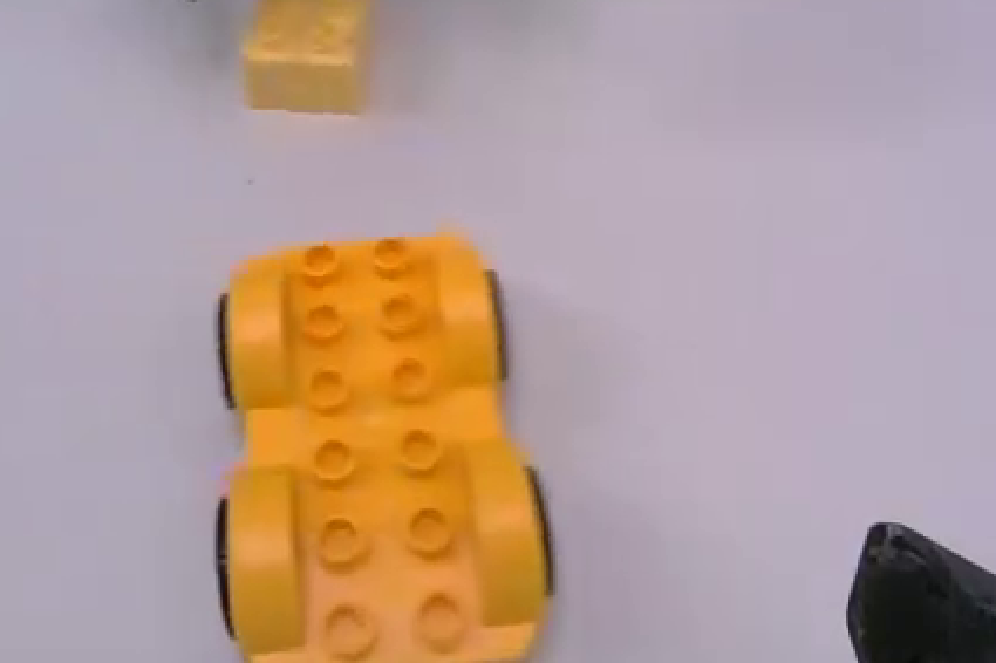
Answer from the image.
Is the target, the pale yellow block at column 308, row 38, left or right of where the fingers are? -> For the pale yellow block at column 308, row 38, it's left.
Would the hand remain short of the part-built yellow car following a 0.1 metres forward move along its axis? -> No
how far do I still have to push forward to be even with the pale yellow block at column 308, row 38 -> Roughly 0.191 metres.
How far does the part-built yellow car sit to either side of the jaws? -> Probably 0.005 metres left.
